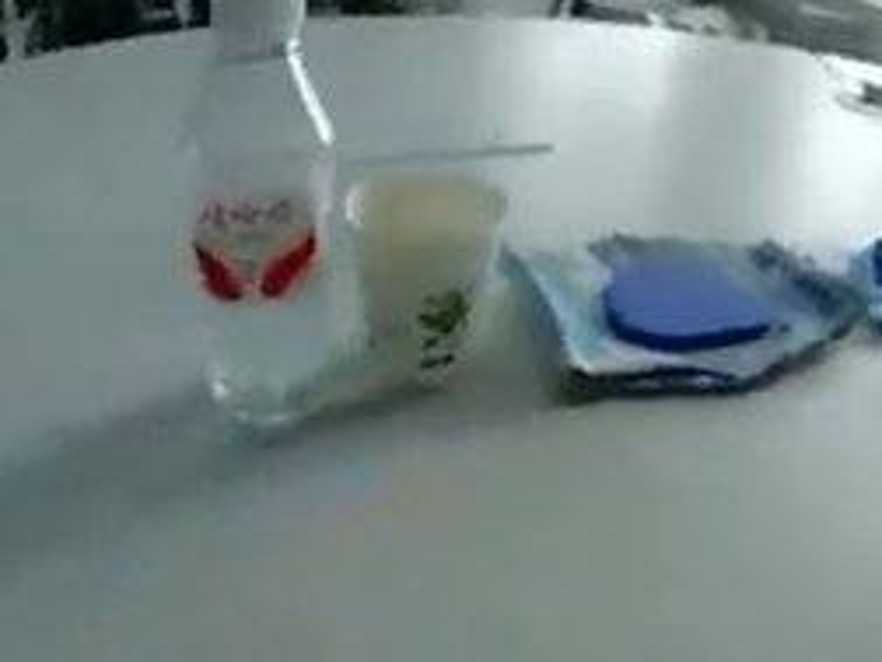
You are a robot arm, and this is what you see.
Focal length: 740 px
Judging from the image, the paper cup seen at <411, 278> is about 9.4cm long.
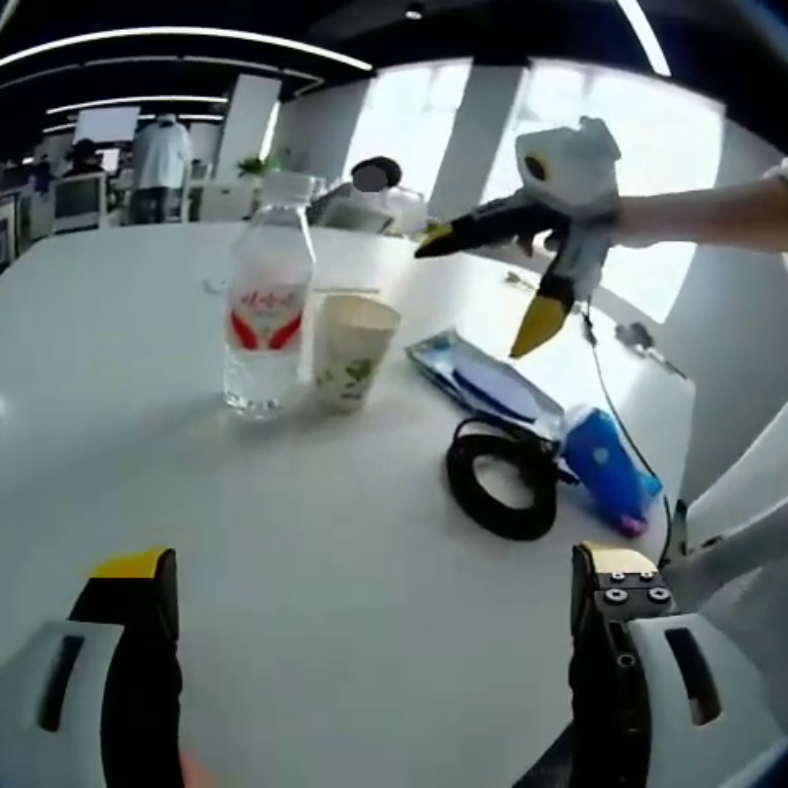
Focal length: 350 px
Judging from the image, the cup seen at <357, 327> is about 9.9cm long.
